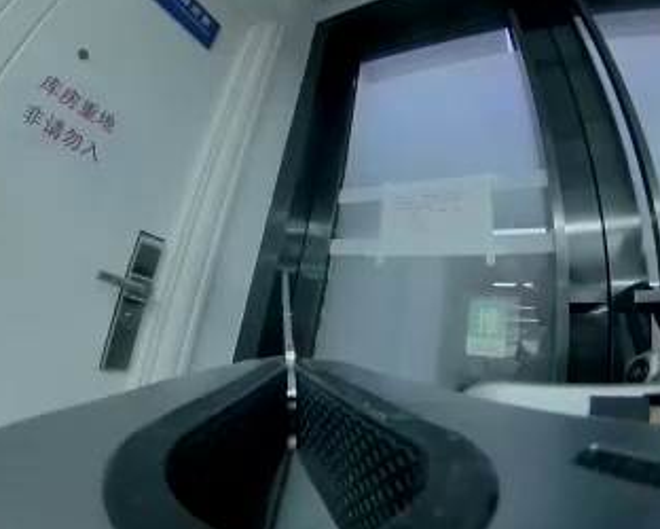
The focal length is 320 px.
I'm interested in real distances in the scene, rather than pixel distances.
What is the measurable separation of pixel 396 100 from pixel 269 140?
1.704 feet

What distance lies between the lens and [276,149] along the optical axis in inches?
41.16

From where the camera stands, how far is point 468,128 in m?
0.97

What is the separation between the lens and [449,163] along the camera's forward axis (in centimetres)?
96.5

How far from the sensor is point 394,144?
1063mm

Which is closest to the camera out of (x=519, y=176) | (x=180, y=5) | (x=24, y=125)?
(x=24, y=125)

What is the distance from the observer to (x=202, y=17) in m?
0.72

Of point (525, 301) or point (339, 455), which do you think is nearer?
point (339, 455)

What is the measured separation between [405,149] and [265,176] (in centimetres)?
48.6

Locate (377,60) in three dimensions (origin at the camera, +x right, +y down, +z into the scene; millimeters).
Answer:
(233, -878, 1222)

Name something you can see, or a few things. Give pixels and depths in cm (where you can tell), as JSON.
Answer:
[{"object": "key", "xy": [288, 318]}, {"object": "door lock", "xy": [130, 301], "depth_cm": 63.9}]

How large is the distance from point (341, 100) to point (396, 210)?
0.56m

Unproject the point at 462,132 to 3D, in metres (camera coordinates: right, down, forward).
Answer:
(0.447, -0.421, 0.975)

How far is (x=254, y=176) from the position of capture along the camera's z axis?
95.5 centimetres

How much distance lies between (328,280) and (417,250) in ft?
0.94

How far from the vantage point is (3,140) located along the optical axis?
0.36m

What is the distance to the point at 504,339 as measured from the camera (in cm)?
77.4

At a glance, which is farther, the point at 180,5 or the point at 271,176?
the point at 271,176
